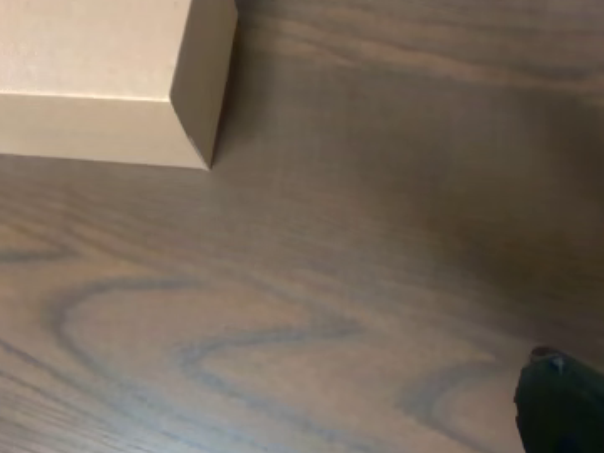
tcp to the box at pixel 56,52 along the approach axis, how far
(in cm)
23.9 centimeters
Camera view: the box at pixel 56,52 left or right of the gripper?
Left
